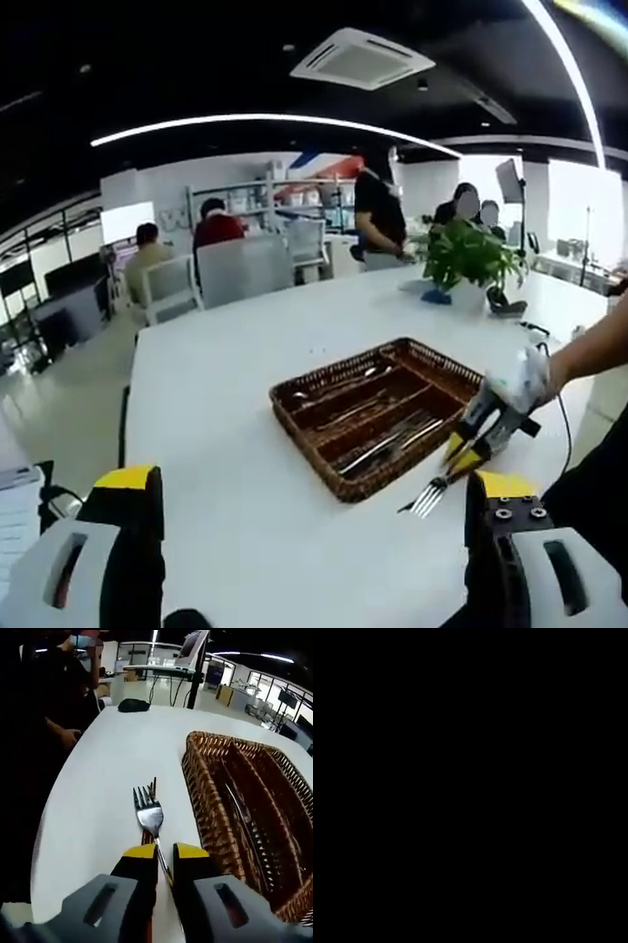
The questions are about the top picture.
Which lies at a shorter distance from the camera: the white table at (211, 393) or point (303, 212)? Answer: the white table at (211, 393)
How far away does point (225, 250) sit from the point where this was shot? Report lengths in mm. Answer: 1266 mm
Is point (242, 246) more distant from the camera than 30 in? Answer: yes
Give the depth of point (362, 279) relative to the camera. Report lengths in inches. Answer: 51 in
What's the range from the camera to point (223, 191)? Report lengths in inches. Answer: 160 in
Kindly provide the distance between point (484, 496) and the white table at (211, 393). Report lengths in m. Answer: 0.56 m
